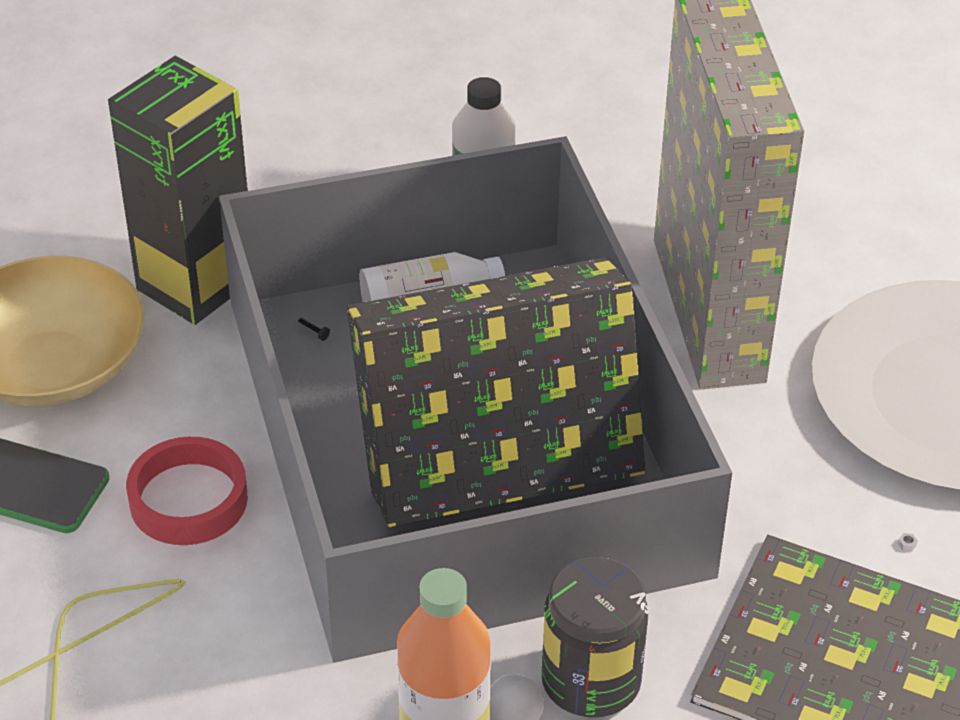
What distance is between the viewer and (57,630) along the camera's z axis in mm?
1523

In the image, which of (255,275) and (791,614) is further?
(255,275)

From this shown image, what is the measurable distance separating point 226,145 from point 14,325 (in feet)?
0.815

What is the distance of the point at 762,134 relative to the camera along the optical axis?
4.992ft

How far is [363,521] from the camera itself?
1.600m

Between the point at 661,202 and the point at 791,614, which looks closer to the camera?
the point at 791,614

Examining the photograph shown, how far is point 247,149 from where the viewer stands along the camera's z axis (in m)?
1.927

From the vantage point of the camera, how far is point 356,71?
6.606ft

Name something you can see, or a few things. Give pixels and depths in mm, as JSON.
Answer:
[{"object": "box", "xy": [498, 389], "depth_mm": 1546}]

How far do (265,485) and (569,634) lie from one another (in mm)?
328

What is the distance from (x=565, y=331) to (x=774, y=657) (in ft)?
0.935

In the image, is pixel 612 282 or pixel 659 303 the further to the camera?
pixel 659 303

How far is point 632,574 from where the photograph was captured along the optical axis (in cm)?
143.7

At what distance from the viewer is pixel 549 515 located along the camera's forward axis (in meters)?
1.458

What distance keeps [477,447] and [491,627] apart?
0.136 metres

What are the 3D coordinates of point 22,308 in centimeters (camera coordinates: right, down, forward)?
(-38.9, -4.4, 175.2)

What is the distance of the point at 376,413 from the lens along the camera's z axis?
1.528 m

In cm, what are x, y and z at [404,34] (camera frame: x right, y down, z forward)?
(-7.5, -32.5, 205.7)
